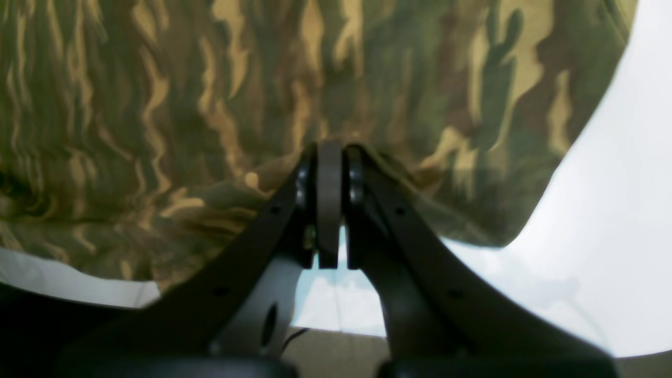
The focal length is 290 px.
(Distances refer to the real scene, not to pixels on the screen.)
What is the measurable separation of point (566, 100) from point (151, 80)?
10.39 inches

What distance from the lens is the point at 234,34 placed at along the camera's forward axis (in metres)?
0.184

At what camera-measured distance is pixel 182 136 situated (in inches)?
8.43

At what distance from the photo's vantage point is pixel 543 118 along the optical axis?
152 millimetres

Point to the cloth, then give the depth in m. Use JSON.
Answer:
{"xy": [184, 105], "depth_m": 0.206}

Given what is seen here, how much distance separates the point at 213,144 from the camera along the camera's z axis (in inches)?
8.21

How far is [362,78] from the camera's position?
171 mm

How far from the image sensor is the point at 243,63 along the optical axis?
0.188 metres

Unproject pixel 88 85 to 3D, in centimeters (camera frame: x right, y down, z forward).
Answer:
(-19.3, -8.1, 22.2)

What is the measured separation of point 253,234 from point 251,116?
0.458ft

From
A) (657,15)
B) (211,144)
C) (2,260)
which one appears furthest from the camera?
(2,260)

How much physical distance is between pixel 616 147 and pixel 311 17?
0.587 feet

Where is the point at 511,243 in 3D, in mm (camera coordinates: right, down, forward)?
(106, 33, 174)

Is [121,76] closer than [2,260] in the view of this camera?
Yes

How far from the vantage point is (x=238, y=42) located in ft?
0.606

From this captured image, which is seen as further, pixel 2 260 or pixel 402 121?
pixel 2 260

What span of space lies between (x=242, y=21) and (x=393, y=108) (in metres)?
0.110

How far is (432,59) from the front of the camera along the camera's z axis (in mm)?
160

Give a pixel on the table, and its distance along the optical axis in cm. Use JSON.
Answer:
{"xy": [603, 210], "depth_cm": 15.6}
